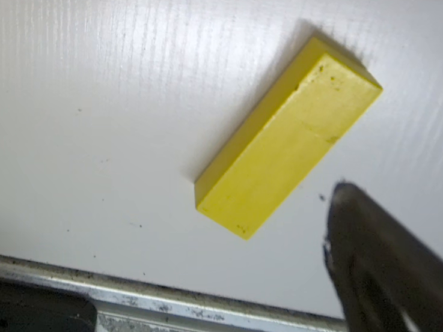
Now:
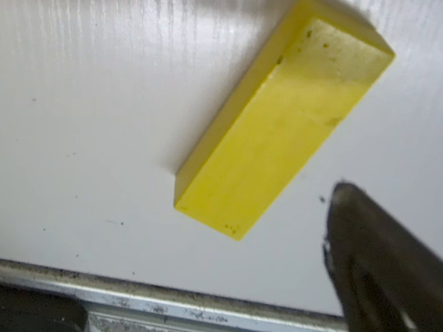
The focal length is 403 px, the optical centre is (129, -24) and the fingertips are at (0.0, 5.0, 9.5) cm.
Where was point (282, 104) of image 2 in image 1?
[295, 123]
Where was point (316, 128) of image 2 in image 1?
[319, 144]
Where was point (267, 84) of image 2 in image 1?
[285, 106]
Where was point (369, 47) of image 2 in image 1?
[364, 82]
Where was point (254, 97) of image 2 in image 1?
[273, 116]
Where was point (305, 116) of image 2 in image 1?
[311, 134]
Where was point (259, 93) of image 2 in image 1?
[278, 113]
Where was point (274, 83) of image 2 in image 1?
[290, 105]
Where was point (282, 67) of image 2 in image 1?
[298, 93]
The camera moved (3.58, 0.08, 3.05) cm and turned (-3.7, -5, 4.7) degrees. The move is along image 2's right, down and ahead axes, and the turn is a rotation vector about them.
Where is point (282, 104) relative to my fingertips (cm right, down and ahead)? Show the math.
Match in image 1: (295, 123)
Lens distortion: small
With the camera's turn undone = (295, 123) rotated by (3.7, 5, -4.7) degrees = (345, 84)
Parallax in x = 345 − 282 = 63 px
Pixels from centre = 345 − 129 = 216 px
Depth = (focal length × move right − pixels from centre × move ahead) ÷ parallax = (403 × 3.58 − 216 × 3.05) ÷ 63 = (1442.74 − 658.8) ÷ 63 = 783.94 ÷ 63 = 12.4 cm
Right of the camera ≈ 4.7 cm
Down from the camera ≈ 3.7 cm
From the fingertips = (right, down, depth) − fingertips = (4.7, 3.7, 12.4) − (0.0, 5.0, 9.5) = (4.7, -1.3, 2.9) cm
Between the fingers? no
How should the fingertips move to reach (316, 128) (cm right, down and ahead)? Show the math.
Match in image 1: (319, 144)
Lens distortion: small
With the camera's turn undone = (319, 144) rotated by (3.7, 5, -4.7) degrees = (371, 104)
Parallax in x = 371 − 316 = 55 px
Pixels from centre = 371 − 129 = 242 px
Depth = (focal length × move right − pixels from centre × move ahead) ÷ parallax = (403 × 3.58 − 242 × 3.05) ÷ 55 = (1442.74 − 738.1) ÷ 55 = 704.64 ÷ 55 = 12.8 cm
Right of the camera ≈ 5.9 cm
Down from the camera ≈ 4.5 cm
From the fingertips = (right, down, depth) − fingertips = (5.9, 4.5, 12.8) − (0.0, 5.0, 9.5) = (5.9, -0.5, 3.3) cm
Between the fingers? no
